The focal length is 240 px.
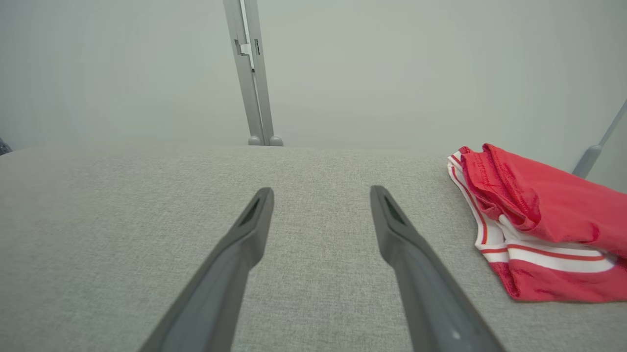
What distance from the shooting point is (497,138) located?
66.5 cm

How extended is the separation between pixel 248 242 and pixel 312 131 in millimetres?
660

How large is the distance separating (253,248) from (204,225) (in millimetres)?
185

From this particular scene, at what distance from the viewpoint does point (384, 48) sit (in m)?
0.58

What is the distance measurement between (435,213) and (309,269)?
0.478 feet

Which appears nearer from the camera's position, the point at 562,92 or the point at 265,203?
the point at 265,203

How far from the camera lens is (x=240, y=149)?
408 millimetres

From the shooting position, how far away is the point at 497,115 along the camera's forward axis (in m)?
0.63

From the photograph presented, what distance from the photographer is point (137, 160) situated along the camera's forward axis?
0.38 meters

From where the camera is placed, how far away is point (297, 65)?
24.50 inches

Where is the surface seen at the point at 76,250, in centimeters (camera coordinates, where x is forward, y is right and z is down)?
(22.2, -22.7, 7.2)

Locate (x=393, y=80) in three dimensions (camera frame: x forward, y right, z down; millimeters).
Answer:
(616, 207, -243)

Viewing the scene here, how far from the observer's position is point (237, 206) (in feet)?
0.87

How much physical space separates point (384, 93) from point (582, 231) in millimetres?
529

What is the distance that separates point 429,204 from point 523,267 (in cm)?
10.0

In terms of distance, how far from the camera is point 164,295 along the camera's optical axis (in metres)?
0.18

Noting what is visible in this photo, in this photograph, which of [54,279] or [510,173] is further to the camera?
[510,173]

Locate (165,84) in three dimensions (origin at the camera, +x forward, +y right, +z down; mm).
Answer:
(687, -425, -262)

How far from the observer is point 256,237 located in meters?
0.08

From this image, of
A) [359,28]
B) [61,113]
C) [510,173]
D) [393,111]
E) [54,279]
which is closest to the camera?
[54,279]

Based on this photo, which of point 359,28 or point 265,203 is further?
point 359,28

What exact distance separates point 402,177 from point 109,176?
0.40 m

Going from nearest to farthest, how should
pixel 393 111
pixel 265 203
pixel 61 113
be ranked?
pixel 265 203, pixel 393 111, pixel 61 113
